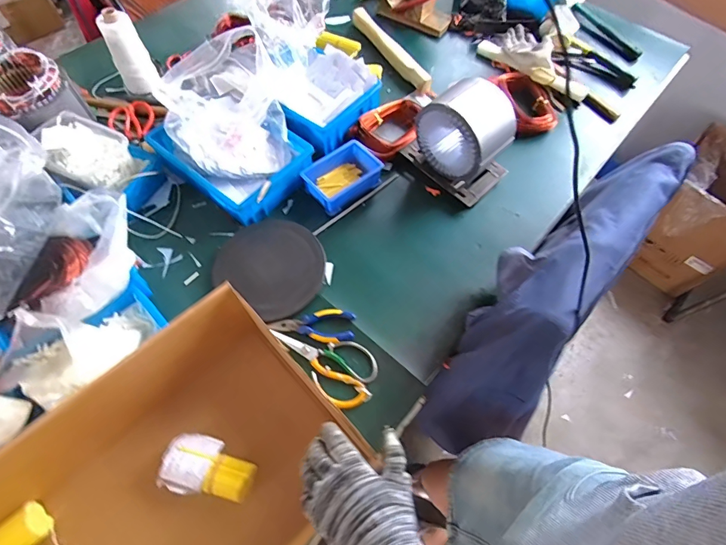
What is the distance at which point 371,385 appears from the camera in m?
0.649

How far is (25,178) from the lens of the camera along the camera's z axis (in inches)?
18.57

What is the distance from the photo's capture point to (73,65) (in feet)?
3.964

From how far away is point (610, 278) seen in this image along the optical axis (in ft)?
2.012

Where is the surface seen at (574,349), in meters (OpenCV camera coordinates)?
(0.784, 0.284, 1.477)

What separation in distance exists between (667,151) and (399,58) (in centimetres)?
60.5

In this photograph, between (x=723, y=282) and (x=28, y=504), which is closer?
(x=28, y=504)

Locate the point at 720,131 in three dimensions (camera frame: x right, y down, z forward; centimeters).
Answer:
(126.0, -49.7, 138.6)

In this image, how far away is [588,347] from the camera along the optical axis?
1479mm

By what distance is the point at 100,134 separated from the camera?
29.36 inches

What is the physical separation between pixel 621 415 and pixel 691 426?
0.240 meters

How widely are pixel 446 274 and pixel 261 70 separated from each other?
548 mm

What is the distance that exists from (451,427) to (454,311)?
33.2 centimetres

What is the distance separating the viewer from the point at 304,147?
0.790 m

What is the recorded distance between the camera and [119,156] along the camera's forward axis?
0.744m

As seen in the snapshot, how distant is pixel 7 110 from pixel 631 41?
148.5cm

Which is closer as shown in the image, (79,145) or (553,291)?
(553,291)

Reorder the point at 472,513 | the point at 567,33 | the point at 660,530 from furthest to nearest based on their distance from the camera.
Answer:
the point at 567,33, the point at 472,513, the point at 660,530

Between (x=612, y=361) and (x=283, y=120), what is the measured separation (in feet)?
4.706

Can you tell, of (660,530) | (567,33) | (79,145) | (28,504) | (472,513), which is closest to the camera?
(660,530)

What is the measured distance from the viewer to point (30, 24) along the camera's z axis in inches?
74.93

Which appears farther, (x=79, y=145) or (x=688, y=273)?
(x=688, y=273)

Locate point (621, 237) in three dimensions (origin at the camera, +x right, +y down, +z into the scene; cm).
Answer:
(39.5, -5.4, 60.6)
